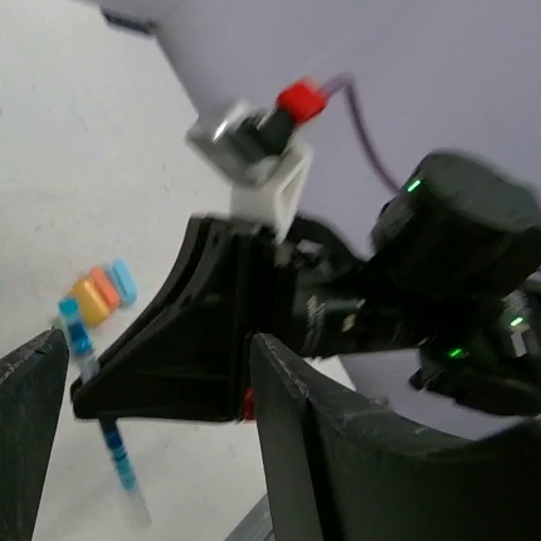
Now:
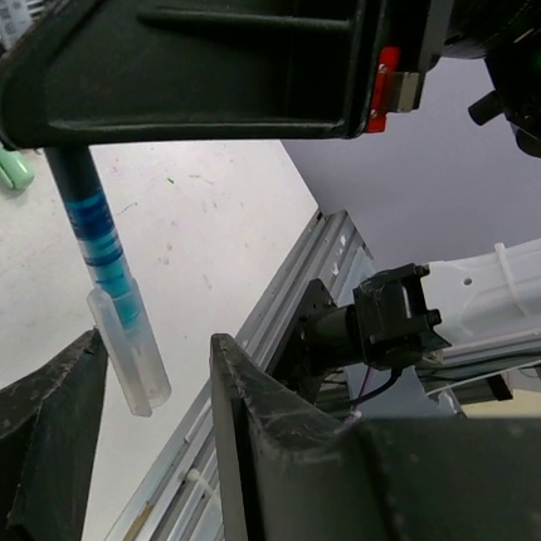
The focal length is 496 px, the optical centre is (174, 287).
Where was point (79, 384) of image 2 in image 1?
on the gripper
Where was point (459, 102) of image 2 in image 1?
hidden
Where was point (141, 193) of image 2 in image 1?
hidden
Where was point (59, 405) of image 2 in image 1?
on the gripper
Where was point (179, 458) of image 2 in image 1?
out of view
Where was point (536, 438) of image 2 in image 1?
on the gripper
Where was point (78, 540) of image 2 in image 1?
on the gripper
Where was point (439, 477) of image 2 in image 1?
on the gripper
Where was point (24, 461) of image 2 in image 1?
on the gripper
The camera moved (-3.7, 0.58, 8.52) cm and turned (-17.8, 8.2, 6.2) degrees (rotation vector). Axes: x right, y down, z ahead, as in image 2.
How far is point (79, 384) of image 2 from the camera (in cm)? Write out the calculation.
Same point in image 1: it moves with the camera, so can't triangulate
Depth ≈ 11.1 cm
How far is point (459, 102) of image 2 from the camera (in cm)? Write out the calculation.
Same point in image 1: hidden, so can't triangulate
Depth ≈ 61.3 cm
